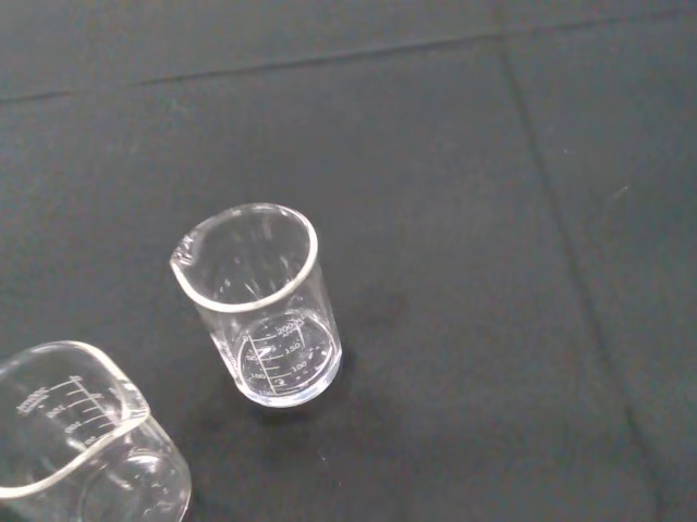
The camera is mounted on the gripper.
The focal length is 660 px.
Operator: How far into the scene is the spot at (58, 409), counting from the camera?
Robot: approximately 31.3 centimeters
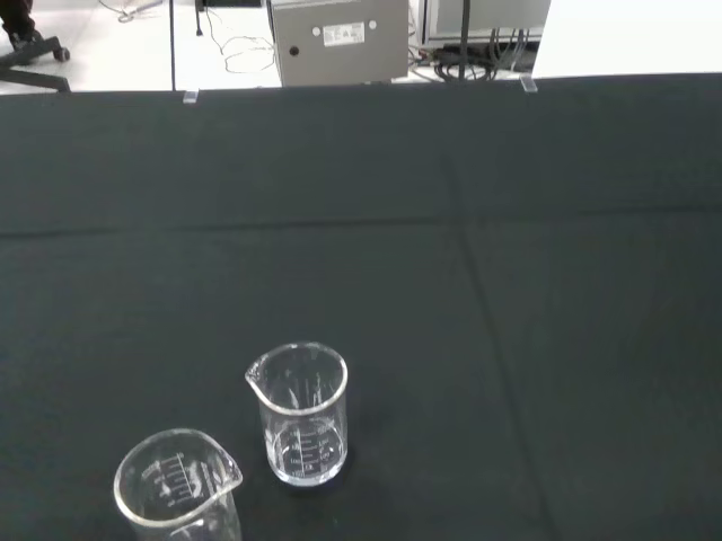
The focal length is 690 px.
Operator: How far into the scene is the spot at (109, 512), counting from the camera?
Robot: approximately 51.6 centimeters
